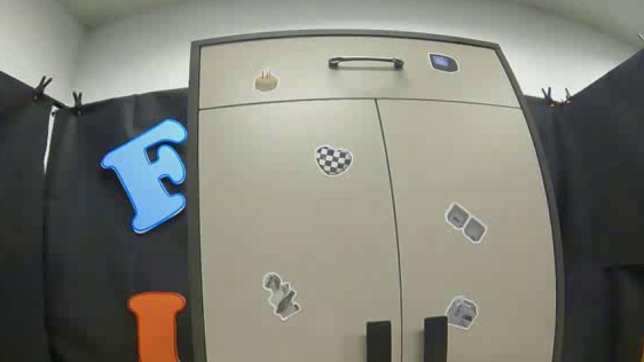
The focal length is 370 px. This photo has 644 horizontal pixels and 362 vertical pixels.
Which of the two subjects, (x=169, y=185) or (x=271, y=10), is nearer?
(x=169, y=185)

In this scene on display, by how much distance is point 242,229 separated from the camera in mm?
476

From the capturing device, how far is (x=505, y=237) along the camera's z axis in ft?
1.674

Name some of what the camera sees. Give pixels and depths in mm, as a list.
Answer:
- shoe cabinet (376, 297): 460 mm

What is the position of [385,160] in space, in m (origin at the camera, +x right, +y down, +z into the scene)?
(0.092, -0.035, 0.529)

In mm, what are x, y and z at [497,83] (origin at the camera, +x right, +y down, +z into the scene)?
(335, -229, 624)

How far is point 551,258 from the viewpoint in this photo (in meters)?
0.511

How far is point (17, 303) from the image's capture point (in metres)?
0.653

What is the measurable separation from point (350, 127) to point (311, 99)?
0.266 ft

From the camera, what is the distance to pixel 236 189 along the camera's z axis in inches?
19.49

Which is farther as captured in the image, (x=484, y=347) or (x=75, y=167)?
(x=75, y=167)

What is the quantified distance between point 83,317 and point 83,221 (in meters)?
0.320

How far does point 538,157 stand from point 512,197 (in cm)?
11.5

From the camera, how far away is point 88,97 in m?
1.288

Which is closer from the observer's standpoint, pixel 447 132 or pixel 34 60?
pixel 447 132

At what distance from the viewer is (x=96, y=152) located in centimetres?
96.8

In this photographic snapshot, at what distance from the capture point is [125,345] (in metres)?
0.799

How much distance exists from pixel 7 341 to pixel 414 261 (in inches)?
37.44
